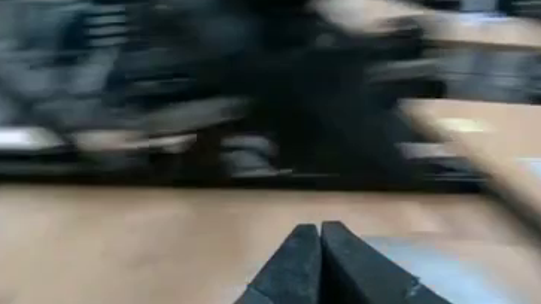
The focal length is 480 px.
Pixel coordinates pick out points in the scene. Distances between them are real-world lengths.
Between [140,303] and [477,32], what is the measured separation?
2093 mm

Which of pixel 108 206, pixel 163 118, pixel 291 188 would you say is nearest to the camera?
pixel 163 118

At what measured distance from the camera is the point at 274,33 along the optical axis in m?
0.22

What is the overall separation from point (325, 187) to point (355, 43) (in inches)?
15.45

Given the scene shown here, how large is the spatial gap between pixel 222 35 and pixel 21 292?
0.30 m

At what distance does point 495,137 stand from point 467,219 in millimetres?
380

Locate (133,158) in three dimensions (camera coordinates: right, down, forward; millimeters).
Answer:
(-172, 8, 602)

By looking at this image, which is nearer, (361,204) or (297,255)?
(297,255)

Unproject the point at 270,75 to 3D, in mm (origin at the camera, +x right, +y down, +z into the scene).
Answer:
(0, -32, 200)

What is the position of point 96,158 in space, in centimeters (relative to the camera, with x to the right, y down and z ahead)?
(-21.4, 0.8, 58.7)

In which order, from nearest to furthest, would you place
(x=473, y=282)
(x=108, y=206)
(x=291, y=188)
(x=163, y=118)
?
(x=163, y=118), (x=473, y=282), (x=108, y=206), (x=291, y=188)

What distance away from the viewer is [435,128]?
2.966ft

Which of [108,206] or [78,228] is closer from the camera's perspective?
[78,228]

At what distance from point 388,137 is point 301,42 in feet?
0.20

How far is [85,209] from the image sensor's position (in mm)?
523

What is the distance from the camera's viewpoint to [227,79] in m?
0.20

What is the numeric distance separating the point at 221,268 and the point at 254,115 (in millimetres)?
267

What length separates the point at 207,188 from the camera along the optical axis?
592mm

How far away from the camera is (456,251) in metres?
0.50

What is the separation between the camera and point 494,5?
338.5 cm

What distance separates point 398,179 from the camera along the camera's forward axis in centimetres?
19.1

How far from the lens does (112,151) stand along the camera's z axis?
605 mm

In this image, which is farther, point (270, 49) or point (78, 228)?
point (78, 228)
